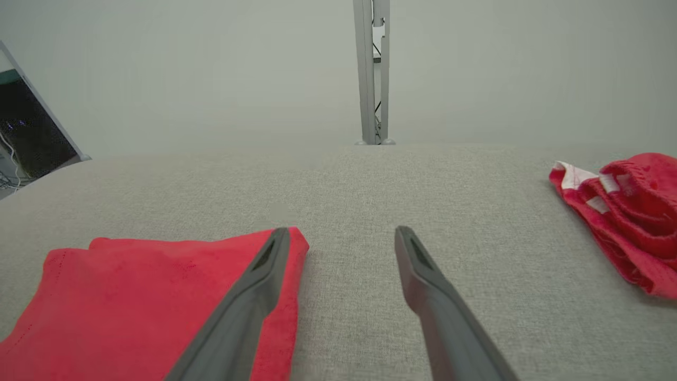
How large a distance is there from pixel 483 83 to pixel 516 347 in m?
0.58

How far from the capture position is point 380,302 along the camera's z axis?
0.595 ft

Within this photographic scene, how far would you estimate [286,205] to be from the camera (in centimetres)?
28.2

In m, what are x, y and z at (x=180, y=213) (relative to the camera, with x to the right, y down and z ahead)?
(-0.178, 0.002, 0.293)

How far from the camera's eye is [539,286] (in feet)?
0.59

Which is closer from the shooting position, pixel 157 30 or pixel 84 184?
pixel 84 184

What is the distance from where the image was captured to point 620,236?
192 millimetres

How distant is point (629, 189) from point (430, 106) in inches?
18.75

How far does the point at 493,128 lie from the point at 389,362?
2.095 feet

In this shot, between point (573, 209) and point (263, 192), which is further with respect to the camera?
point (263, 192)

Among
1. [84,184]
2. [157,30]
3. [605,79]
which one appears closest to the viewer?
[84,184]

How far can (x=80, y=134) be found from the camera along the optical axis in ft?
2.72

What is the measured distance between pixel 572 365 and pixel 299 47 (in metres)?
0.67

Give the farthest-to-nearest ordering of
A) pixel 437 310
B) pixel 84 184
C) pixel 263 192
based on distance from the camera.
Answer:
pixel 84 184
pixel 263 192
pixel 437 310

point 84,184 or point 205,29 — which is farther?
point 205,29

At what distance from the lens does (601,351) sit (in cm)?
14.6

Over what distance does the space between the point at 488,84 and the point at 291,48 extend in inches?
17.46

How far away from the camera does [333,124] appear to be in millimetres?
680

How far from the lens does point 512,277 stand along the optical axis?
18.7 centimetres

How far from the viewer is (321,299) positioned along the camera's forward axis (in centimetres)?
18.7

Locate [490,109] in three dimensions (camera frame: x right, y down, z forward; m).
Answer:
(0.348, -0.233, 0.589)

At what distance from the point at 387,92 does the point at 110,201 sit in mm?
569

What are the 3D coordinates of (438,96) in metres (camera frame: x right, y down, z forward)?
(0.231, -0.266, 0.597)
